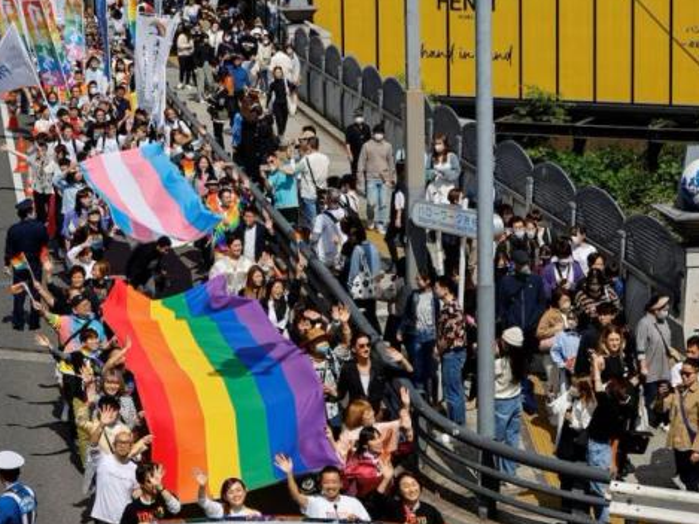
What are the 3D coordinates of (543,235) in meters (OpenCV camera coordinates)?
(2.22, -0.30, 22.38)

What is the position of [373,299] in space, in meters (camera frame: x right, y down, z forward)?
(0.26, 0.41, 20.88)

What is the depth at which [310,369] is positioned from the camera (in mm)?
17107

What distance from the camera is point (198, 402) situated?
1671 cm

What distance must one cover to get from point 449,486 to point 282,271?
6067 millimetres

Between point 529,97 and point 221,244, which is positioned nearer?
point 221,244

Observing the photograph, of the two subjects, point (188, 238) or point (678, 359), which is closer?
point (678, 359)

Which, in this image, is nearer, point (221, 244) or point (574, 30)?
point (221, 244)

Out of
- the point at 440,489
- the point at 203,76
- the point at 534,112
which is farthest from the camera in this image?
the point at 534,112

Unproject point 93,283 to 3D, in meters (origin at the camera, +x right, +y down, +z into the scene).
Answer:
(-2.74, 0.23, 20.82)

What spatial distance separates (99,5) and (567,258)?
18.3 meters

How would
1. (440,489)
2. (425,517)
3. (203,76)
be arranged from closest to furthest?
(425,517) → (440,489) → (203,76)

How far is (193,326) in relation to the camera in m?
19.0

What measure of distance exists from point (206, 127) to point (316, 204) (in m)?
9.08

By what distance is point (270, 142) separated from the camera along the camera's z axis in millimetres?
28247

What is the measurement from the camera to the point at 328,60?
118 feet

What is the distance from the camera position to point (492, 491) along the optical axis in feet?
53.1

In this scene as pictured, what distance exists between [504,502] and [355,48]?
30737mm

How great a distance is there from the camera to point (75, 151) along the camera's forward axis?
2819cm

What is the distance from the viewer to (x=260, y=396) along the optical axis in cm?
1684

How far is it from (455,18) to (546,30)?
7.01 ft

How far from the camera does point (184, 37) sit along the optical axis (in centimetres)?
3802

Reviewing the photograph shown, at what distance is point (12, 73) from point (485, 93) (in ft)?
45.4
